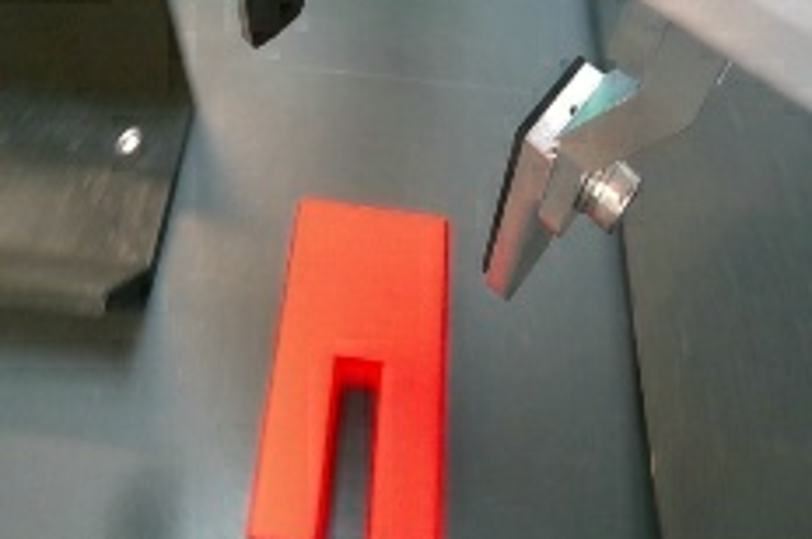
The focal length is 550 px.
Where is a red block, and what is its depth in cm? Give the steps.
Position in the image: (365, 299)
Endpoints: (273, 374), (442, 398)
Apparent span = √((442 - 273)² + (398 - 374)²) = 171 px
Actual span ≈ 6.1 cm
Depth = focal length · actual span / apparent span = 550 · 6.1 / 171 = 19.6 cm
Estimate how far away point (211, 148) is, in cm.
26.8
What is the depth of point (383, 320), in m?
0.206
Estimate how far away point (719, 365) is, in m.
0.193
